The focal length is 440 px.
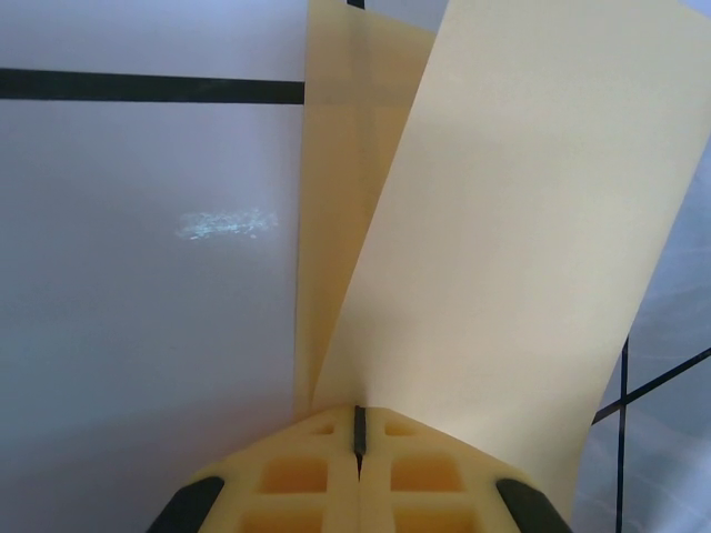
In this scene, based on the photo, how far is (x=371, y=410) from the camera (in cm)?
8.8

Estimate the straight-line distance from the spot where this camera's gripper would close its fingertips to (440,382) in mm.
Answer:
23

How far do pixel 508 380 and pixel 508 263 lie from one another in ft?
0.103

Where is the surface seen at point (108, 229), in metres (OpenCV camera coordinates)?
(-0.037, -0.006, 0.066)

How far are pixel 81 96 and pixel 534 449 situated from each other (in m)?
0.136

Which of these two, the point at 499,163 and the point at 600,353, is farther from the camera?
the point at 600,353

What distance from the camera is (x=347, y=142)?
84mm

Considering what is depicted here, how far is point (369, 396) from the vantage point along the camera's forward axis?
0.094 m

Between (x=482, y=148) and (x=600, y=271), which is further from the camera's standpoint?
(x=600, y=271)

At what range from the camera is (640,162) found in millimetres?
136

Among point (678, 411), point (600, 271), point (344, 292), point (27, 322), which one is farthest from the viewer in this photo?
point (678, 411)

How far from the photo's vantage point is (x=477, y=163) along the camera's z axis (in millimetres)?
100

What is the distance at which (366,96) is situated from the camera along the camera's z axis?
0.085 metres

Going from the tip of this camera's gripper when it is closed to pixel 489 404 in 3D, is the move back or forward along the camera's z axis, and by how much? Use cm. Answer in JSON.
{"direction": "forward", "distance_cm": 2.0}

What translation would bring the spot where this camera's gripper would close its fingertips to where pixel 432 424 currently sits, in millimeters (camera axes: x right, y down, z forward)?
(18, 3, 11)

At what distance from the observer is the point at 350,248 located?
87mm

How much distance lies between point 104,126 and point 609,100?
12.7cm

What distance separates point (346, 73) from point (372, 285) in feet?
0.135

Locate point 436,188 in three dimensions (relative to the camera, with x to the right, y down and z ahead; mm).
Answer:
(18, -18, 95)

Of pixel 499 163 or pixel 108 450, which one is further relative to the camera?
pixel 499 163

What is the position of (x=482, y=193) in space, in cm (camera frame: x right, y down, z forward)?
(3.0, -1.8, 10.2)

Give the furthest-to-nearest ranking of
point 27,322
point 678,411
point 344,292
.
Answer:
1. point 678,411
2. point 344,292
3. point 27,322

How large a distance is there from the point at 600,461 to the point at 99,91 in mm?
174

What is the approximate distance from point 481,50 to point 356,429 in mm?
84

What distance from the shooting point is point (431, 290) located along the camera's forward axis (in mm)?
98

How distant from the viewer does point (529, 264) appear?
0.373 feet

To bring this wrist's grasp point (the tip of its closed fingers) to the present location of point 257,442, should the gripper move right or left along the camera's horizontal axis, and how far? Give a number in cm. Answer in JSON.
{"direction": "left", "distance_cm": 1.8}
